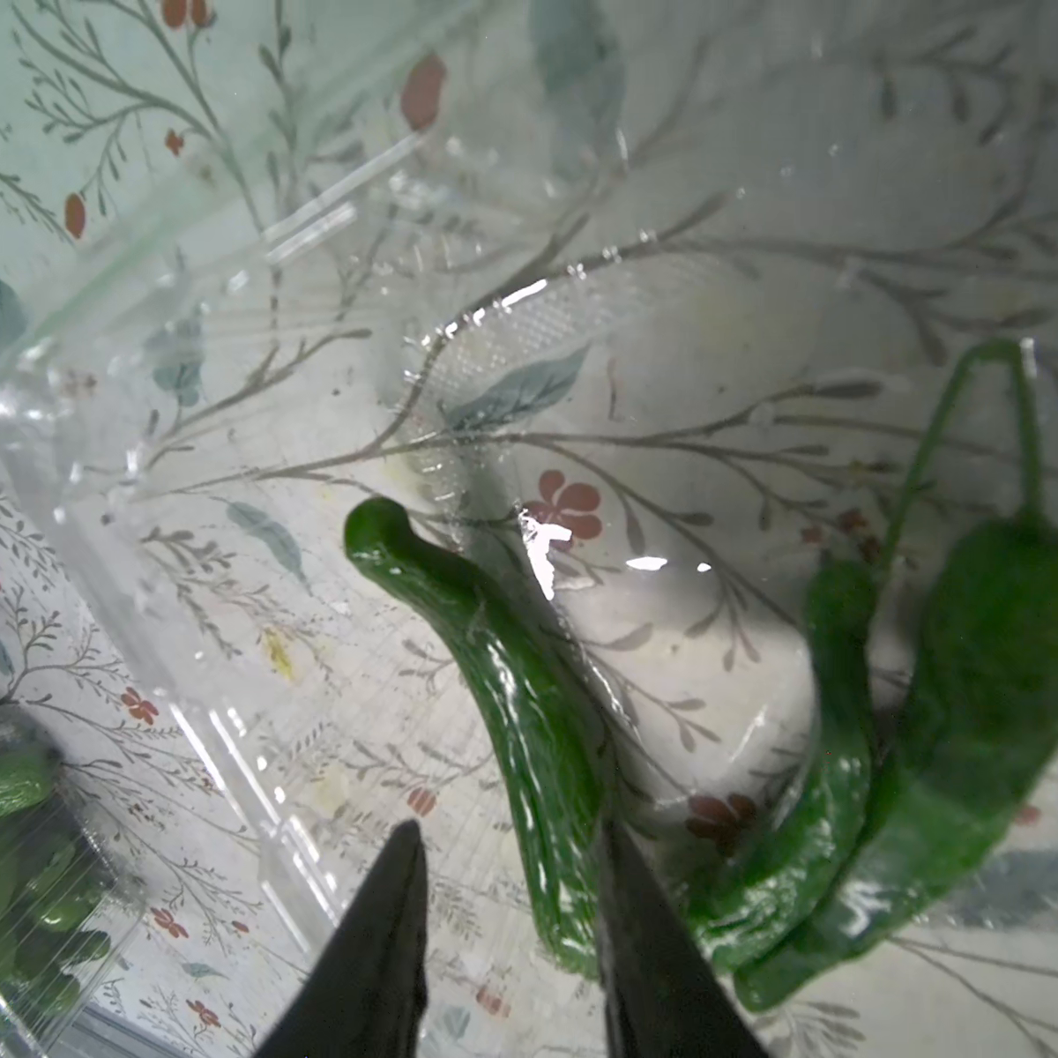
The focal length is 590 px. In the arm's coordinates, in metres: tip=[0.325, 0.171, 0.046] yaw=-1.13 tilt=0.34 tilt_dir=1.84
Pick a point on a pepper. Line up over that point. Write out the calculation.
Pepper: at (533, 699)
Going straight down, the gripper lands at: (557, 755)
Gap right in the image ≈ -0.005 m
Gap up in the image ≈ 0.010 m
Image right, in the arm's axes = (cos(yaw), sin(yaw)) = (cos(-1.13), sin(-1.13)) = (0.427, -0.904)
Image up, in the arm's axes = (-sin(yaw), cos(yaw)) = (0.904, 0.427)
Move = gap right × image right + gap up × image up = -0.005 × (0.427, -0.904) + 0.010 × (0.904, 0.427) = (0.007, 0.009) m
Target = tip + move = (0.325, 0.171) + (0.007, 0.009) = (0.332, 0.180) m
Length of the move = √(0.007² + 0.009²) = 0.011 m
Lined up before moving (within 0.02 m)? 0.011 < 0.02, so yes
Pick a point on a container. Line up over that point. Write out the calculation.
Container: at (598, 270)
Going straight down, the gripper lands at: (557, 755)
Gap right in the image ≈ 0.001 m
Gap up in the image ≈ 0.081 m
Image right, in the arm's axes = (cos(yaw), sin(yaw)) = (cos(-1.13), sin(-1.13)) = (0.427, -0.904)
Image up, in the arm's axes = (-sin(yaw), cos(yaw)) = (0.904, 0.427)
Move = gap right × image right + gap up × image up = 0.001 × (0.427, -0.904) + 0.081 × (0.904, 0.427) = (0.074, 0.034) m
Target = tip + move = (0.325, 0.171) + (0.074, 0.034) = (0.399, 0.205) m
Length of the move = √(0.074² + 0.034²) = 0.081 m
Lined up before moving (within 0.02 m)? 0.081 ≥ 0.02, so no
